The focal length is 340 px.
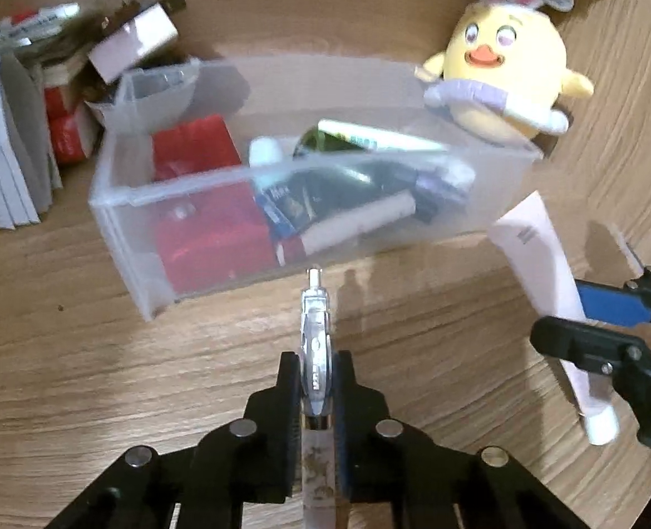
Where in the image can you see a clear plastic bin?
[501,183]

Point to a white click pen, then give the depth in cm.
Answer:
(317,466), 10.4 cm

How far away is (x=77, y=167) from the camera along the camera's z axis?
0.767ft

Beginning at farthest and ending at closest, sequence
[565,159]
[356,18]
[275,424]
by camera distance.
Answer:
[565,159] → [356,18] → [275,424]

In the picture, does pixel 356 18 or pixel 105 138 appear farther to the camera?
pixel 356 18

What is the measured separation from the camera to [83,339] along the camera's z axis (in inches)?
5.61

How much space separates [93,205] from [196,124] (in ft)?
0.47

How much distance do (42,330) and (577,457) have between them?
0.31 m

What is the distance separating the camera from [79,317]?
15.0 centimetres

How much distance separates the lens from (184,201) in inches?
4.62

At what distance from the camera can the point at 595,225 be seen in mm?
290

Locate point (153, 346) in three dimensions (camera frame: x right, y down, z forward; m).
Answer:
(-0.084, 0.040, 0.149)

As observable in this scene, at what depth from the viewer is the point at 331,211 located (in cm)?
16.0

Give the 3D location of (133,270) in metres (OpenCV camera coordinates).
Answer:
(-0.082, 0.002, 0.131)

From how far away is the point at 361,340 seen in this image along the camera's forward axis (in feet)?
0.55

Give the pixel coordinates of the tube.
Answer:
(534,256)

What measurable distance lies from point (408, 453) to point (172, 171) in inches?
7.44

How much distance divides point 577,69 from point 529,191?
0.20m

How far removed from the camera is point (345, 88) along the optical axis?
0.27 metres

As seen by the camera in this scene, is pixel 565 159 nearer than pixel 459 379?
No
